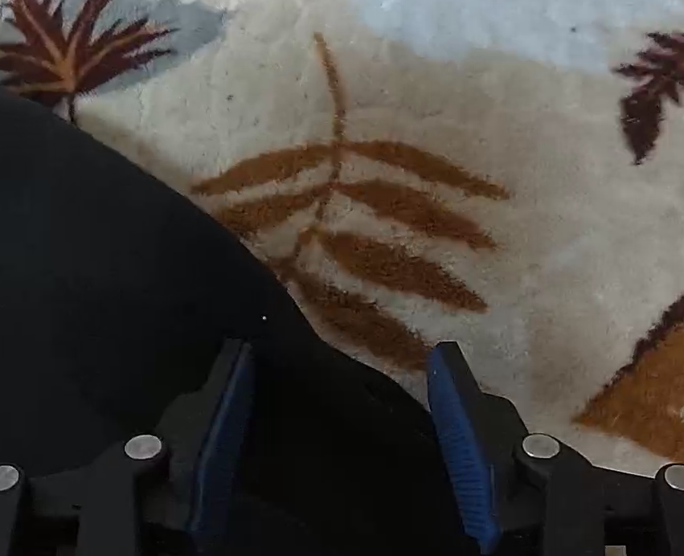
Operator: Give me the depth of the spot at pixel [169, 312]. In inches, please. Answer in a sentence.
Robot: The spot at pixel [169, 312] lies at roughly 4.8 in from the camera.
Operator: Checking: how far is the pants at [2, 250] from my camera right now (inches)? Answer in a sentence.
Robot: Measured from the camera, the pants at [2, 250] is 4.8 in away.
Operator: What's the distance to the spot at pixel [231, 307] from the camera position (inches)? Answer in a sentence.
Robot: The distance between the lens and the spot at pixel [231, 307] is 4.9 in.
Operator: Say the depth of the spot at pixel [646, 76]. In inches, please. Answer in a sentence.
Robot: The distance between the lens and the spot at pixel [646, 76] is 5.5 in.
